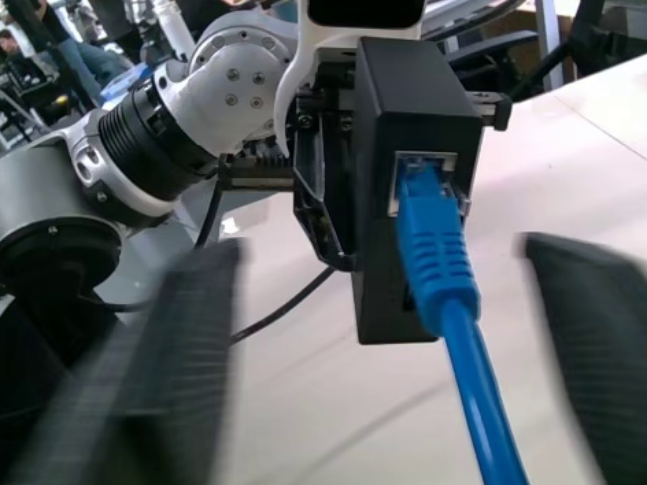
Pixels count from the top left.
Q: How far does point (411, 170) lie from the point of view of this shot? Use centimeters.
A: 11.0 centimetres from the camera.
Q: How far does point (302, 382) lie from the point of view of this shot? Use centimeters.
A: 35.9 centimetres from the camera.
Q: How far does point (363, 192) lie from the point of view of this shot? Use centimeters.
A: 12.3 centimetres from the camera.
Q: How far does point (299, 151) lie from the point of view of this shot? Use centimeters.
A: 17.7 centimetres from the camera.
